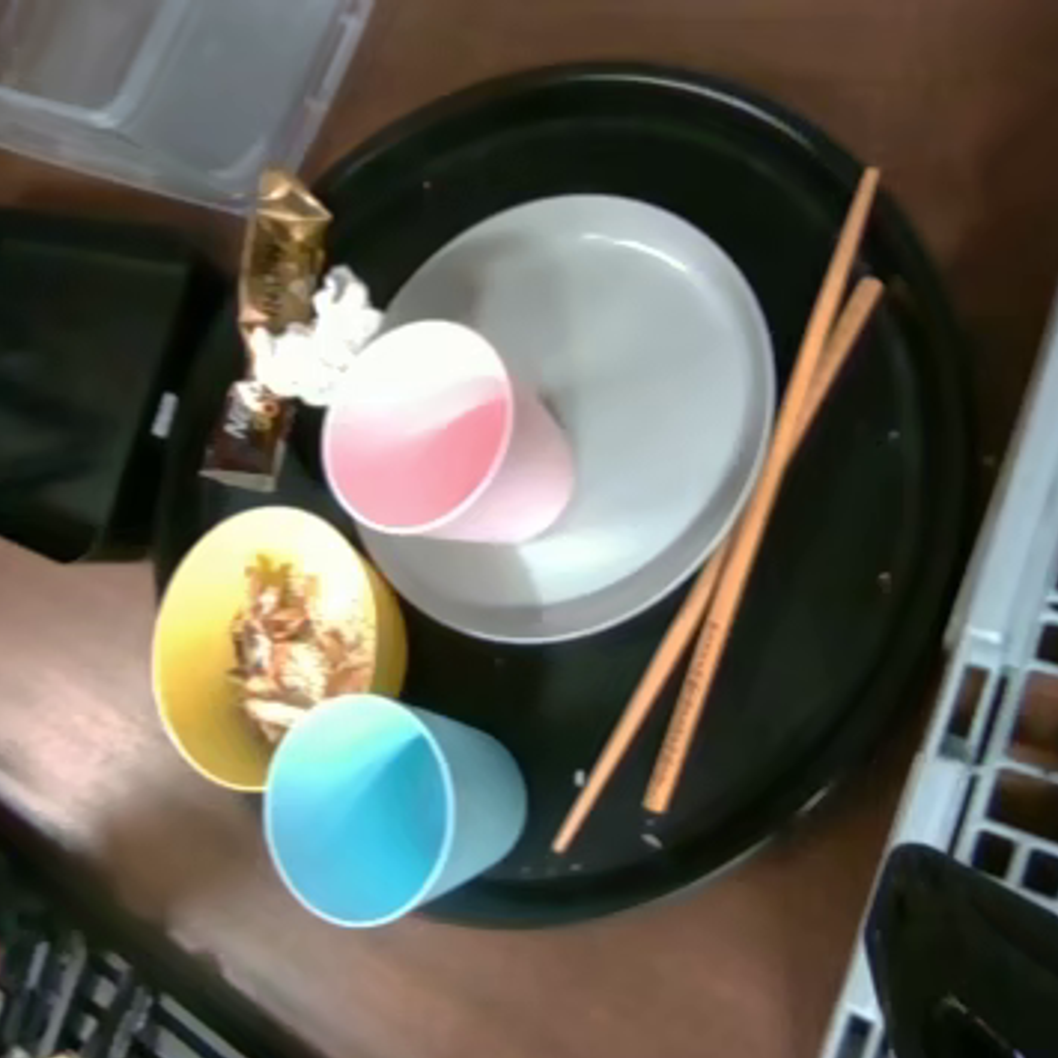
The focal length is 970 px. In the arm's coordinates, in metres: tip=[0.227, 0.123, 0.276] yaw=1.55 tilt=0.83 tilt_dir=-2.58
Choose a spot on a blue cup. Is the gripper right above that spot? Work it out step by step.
Blue cup: pixel (394, 788)
Where the gripper would land: (813, 803)
Gap right in the image ≈ -0.153 m
Gap up in the image ≈ 0.003 m
Image right, in the arm's axes = (cos(yaw), sin(yaw)) = (cos(1.55), sin(1.55)) = (0.021, 1.000)
Image up, in the arm's axes = (-sin(yaw), cos(yaw)) = (-1.000, 0.021)
Move = gap right × image right + gap up × image up = -0.153 × (0.021, 1.000) + 0.003 × (-1.000, 0.021) = (-0.006, -0.153) m
Target = tip + move = (0.227, 0.123) + (-0.006, -0.153) = (0.221, -0.030) m
Length of the move = √((-0.006)² + (-0.153)²) = 0.153 m
Lined up (within 0.02 m)? 0.153 ≥ 0.02, so no
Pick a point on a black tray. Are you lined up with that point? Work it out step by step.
Black tray: pixel (654, 135)
Where the gripper would land: (813, 803)
Gap right in the image ≈ -0.041 m
Gap up in the image ≈ 0.273 m
Image right, in the arm's axes = (cos(yaw), sin(yaw)) = (cos(1.55), sin(1.55)) = (0.021, 1.000)
Image up, in the arm's axes = (-sin(yaw), cos(yaw)) = (-1.000, 0.021)
Move = gap right × image right + gap up × image up = -0.041 × (0.021, 1.000) + 0.273 × (-1.000, 0.021) = (-0.274, -0.035) m
Target = tip + move = (0.227, 0.123) + (-0.274, -0.035) = (-0.047, 0.088) m
Length of the move = √((-0.274)² + (-0.035)²) = 0.276 m
Lined up (within 0.02 m)? 0.276 ≥ 0.02, so no
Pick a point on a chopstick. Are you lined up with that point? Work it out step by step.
Chopstick: pixel (821, 332)
Where the gripper would land: (813, 803)
Gap right in the image ≈ 0.018 m
Gap up in the image ≈ 0.162 m
Image right, in the arm's axes = (cos(yaw), sin(yaw)) = (cos(1.55), sin(1.55)) = (0.021, 1.000)
Image up, in the arm's axes = (-sin(yaw), cos(yaw)) = (-1.000, 0.021)
Move = gap right × image right + gap up × image up = 0.018 × (0.021, 1.000) + 0.162 × (-1.000, 0.021) = (-0.162, 0.021) m
Target = tip + move = (0.227, 0.123) + (-0.162, 0.021) = (0.065, 0.144) m
Length of the move = √((-0.162)² + 0.021²) = 0.163 m
Lined up (within 0.02 m)? 0.163 ≥ 0.02, so no
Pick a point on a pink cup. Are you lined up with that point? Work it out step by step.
Pink cup: pixel (442, 442)
Where the gripper would land: (813, 803)
Gap right in the image ≈ -0.115 m
Gap up in the image ≈ 0.132 m
Image right, in the arm's axes = (cos(yaw), sin(yaw)) = (cos(1.55), sin(1.55)) = (0.021, 1.000)
Image up, in the arm's axes = (-sin(yaw), cos(yaw)) = (-1.000, 0.021)
Move = gap right × image right + gap up × image up = -0.115 × (0.021, 1.000) + 0.132 × (-1.000, 0.021) = (-0.134, -0.112) m
Target = tip + move = (0.227, 0.123) + (-0.134, -0.112) = (0.093, 0.011) m
Length of the move = √((-0.134)² + (-0.112)²) = 0.175 m
Lined up (within 0.02 m)? 0.175 ≥ 0.02, so no
